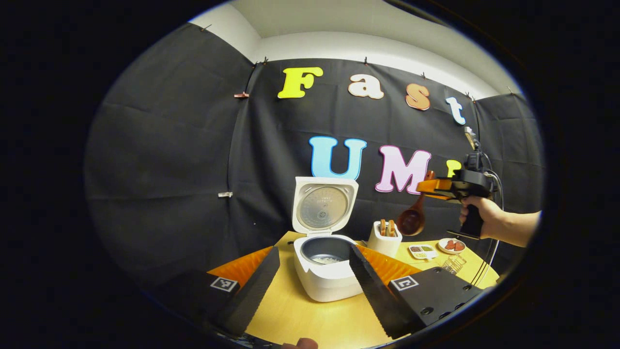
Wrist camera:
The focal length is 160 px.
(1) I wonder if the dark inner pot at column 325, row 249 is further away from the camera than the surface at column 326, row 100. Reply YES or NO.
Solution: NO
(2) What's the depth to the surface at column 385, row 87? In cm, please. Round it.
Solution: The camera is separated from the surface at column 385, row 87 by 77 centimeters.
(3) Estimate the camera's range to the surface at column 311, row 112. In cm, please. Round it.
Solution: The depth of the surface at column 311, row 112 is 86 centimeters.
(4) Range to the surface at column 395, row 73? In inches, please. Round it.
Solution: The z-distance from the camera to the surface at column 395, row 73 is 29 inches.
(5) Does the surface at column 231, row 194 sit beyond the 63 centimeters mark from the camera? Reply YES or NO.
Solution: YES
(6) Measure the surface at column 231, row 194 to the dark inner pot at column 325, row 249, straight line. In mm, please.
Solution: The vector from the surface at column 231, row 194 to the dark inner pot at column 325, row 249 has a length of 699 millimeters.
